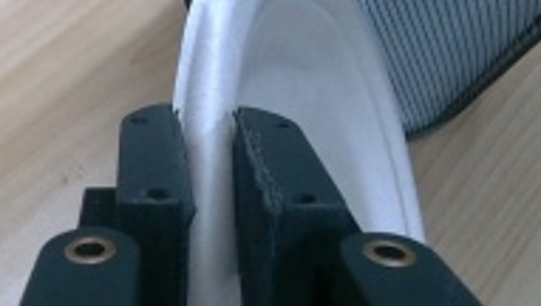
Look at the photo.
What's the distance to the plate at pixel (301, 55) from the camera position? Answer: 0.196 meters
Let me know the depth of the spot at (69, 250). Answer: 0.074 meters
